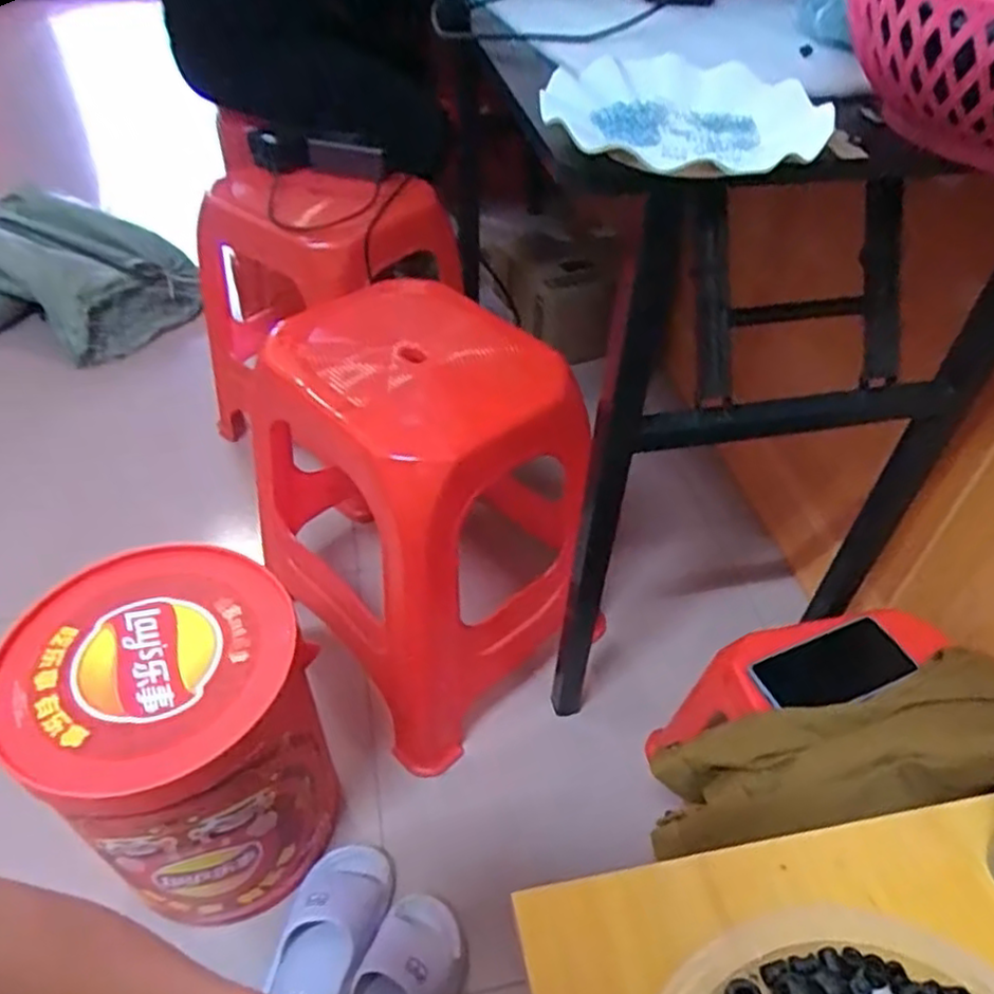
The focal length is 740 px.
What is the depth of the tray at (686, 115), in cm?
50.1
